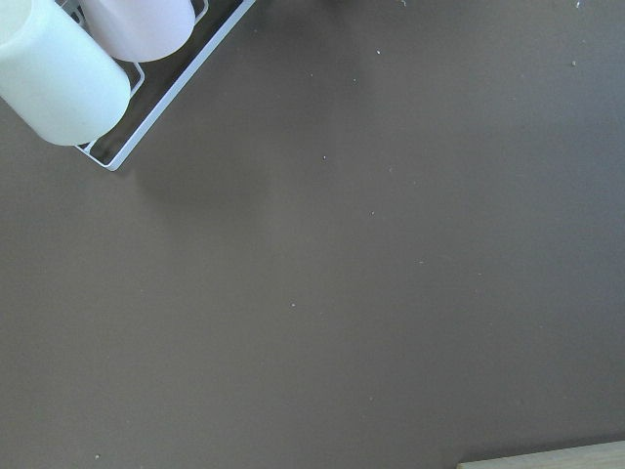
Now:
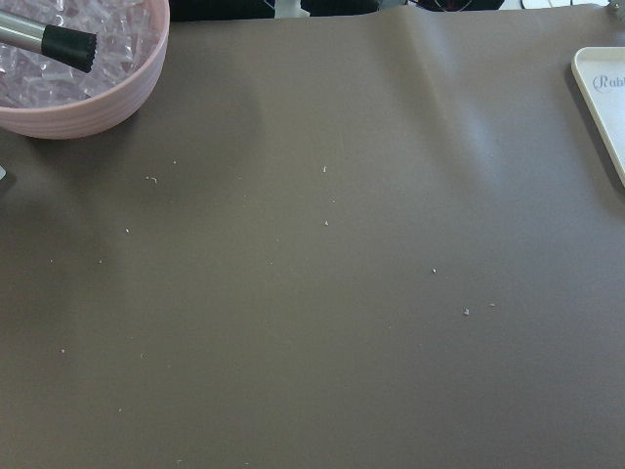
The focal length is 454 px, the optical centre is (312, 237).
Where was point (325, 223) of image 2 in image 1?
[573, 63]
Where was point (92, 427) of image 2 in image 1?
[348, 225]
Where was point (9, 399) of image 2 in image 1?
[280, 191]
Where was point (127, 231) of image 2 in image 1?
[378, 52]
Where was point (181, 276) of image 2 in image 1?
[426, 101]
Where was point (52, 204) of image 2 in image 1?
[309, 20]
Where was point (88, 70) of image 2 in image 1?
out of view
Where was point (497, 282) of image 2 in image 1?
out of view
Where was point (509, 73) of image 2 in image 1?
out of view
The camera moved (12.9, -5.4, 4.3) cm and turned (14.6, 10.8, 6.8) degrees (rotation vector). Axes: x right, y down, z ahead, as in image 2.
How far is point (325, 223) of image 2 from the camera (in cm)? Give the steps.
Same point in image 1: (573, 63)
Lens distortion: small
Without the rotation = (573, 63) rotated by (-14.6, -10.8, -6.8) degrees = (444, 174)
Parallax in x = 444 - 325 = 119 px
Pixels from centre = 444 - 312 = 132 px
Depth = (focal length × move right - pixels from centre × move ahead) / parallax = (454 × 12.9 - 132 × 4.3) / 119 = (5856.6 - 567.6) / 119 = 5289 / 119 = 44.4 cm
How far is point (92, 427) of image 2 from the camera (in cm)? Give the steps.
Same point in image 1: (348, 225)
Lens distortion: small
Without the rotation = (348, 225) rotated by (-14.6, -10.8, -6.8) degrees = (267, 344)
Parallax in x = 267 - 92 = 175 px
Pixels from centre = 267 - 312 = -45 px
Depth = (focal length × move right - pixels from centre × move ahead) / parallax = (454 × 12.9 - (-45) × 4.3) / 175 = (5856.6 - (-193.5)) / 175 = 6050.1 / 175 = 34.6 cm
